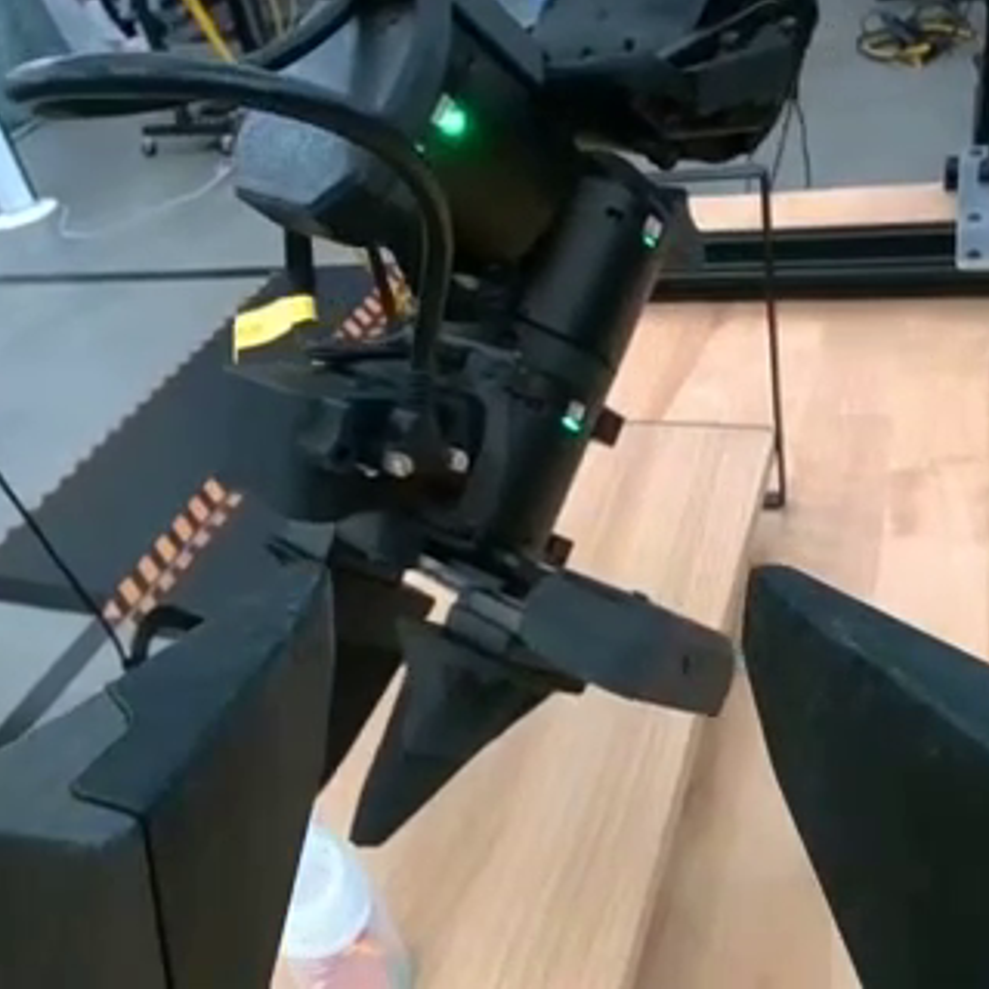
Pointing the fingers straight at the white cap seen at (329, 913) calls for a shift of 4 cm left and 16 cm down.
Ignoring sideways offset, the white cap seen at (329, 913) is ahead of the fingertips along the gripper's pointing direction by 12 cm.
